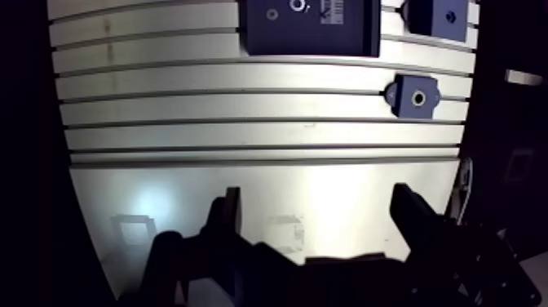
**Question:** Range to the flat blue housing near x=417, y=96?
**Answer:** 50.3 cm

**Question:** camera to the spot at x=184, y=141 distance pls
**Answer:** 53.2 cm

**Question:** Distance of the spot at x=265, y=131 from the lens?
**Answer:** 53.2 cm

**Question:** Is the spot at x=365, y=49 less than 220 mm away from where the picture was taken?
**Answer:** no

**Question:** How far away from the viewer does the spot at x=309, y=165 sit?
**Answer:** 55.3 cm

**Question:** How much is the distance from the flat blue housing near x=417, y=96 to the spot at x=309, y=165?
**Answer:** 23.3 cm

